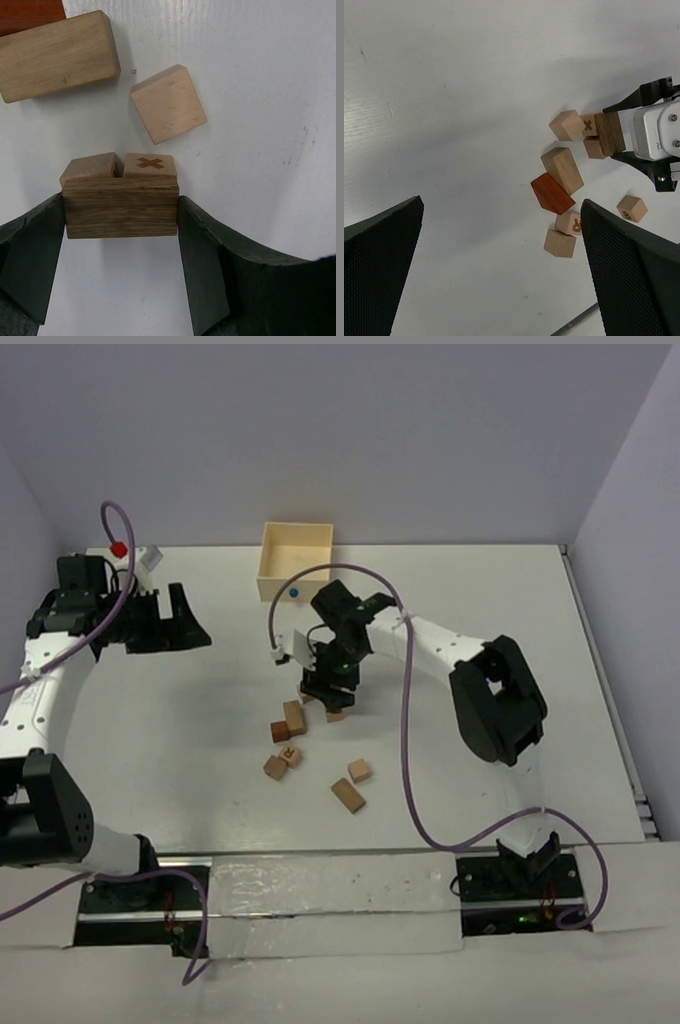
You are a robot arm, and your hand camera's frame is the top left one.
The dark brick at pixel (120, 203) has a depth from the camera of 14.1 cm.
